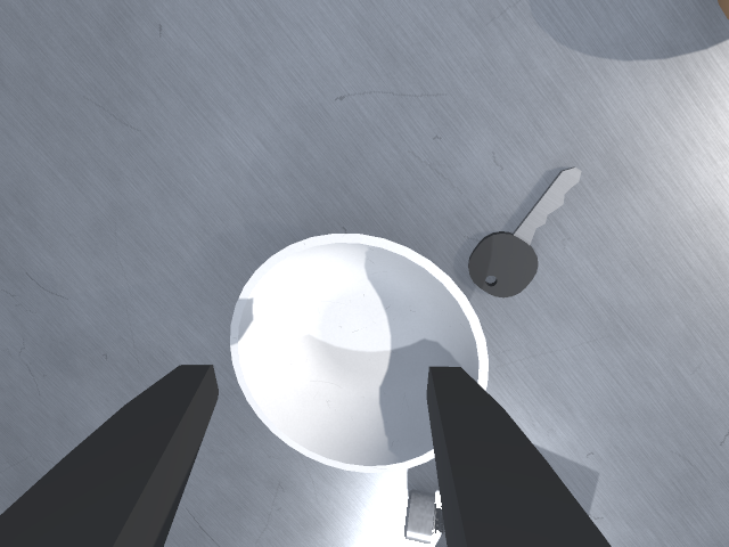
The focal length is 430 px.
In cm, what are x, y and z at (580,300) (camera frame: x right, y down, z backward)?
(7.5, 0.9, -15.1)

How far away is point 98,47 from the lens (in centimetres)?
16.0

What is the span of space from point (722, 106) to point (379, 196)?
0.105m

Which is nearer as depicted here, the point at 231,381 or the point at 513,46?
the point at 513,46

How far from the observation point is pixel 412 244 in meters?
0.157

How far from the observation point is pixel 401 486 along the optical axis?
0.189 meters

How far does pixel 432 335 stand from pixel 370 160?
67mm

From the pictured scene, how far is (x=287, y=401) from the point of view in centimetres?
16.7

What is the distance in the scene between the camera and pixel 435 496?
0.187 meters

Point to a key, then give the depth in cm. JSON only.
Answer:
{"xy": [516, 247], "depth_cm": 14.6}

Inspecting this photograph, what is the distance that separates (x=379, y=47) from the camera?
0.461ft

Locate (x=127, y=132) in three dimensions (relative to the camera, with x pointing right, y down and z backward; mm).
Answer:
(-91, -54, -167)

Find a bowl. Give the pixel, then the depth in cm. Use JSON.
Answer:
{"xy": [351, 349], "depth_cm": 17.0}

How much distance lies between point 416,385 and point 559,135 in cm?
10.1

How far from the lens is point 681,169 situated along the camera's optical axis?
0.133m

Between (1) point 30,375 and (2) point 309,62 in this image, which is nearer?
(2) point 309,62

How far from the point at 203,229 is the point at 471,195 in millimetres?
104

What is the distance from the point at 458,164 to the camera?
14.6cm

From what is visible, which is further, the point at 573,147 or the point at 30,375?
the point at 30,375

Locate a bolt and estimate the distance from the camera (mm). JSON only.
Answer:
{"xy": [423, 517], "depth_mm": 172}
